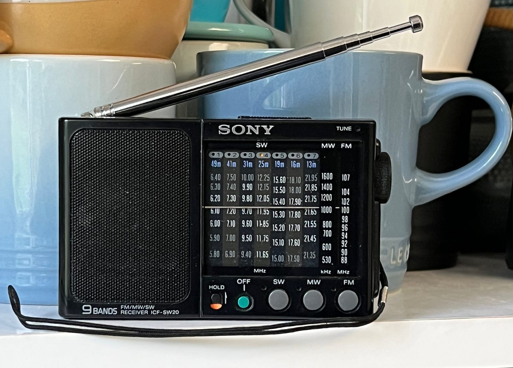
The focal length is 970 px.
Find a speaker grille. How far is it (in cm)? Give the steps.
Position in the image: (129, 215)
Edges: (129, 130), (131, 301)
Apparent size = √((131 - 129)² + (301 - 130)²) = 171 px
True size ≈ 6.3 cm
Distance from the camera = focal length × true size / apparent size = 970 × 6.3 / 171 = 35.7 cm
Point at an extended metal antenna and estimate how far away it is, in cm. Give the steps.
Position in the image: (246, 72)
Edges: (82, 115), (420, 23)
Apparent size = √((420 - 82)² + (115 - 23)²) = 350 px
True size ≈ 13.6 cm
Distance from the camera = focal length × true size / apparent size = 970 × 13.6 / 350 = 37.7 cm
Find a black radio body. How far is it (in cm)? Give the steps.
Position in the image: (220, 218)
Edges: (61, 220), (377, 215)
Apparent size = √((377 - 61)² + (220 - 215)²) = 316 px
True size ≈ 11.7 cm
Distance from the camera = focal length × true size / apparent size = 970 × 11.7 / 316 = 35.9 cm
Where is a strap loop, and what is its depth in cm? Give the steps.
Position in the image: (197, 333)
Edges: (25, 325), (379, 315)
Apparent size = √((379 - 25)² + (325 - 315)²) = 354 px
True size ≈ 12.6 cm
Distance from the camera = focal length × true size / apparent size = 970 × 12.6 / 354 = 34.5 cm
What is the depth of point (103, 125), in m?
0.358
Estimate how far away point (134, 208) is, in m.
0.359
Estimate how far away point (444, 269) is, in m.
0.457
